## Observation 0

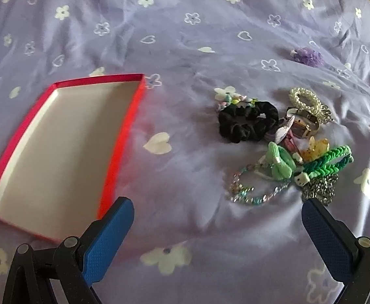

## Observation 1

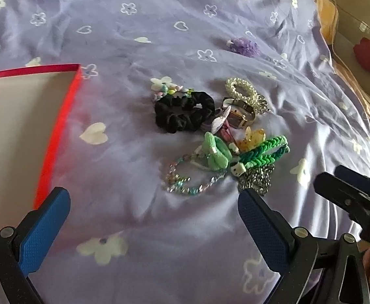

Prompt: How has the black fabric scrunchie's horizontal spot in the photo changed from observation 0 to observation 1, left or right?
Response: left

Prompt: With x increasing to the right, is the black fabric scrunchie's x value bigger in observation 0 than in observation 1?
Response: yes

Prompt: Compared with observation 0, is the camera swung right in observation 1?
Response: yes

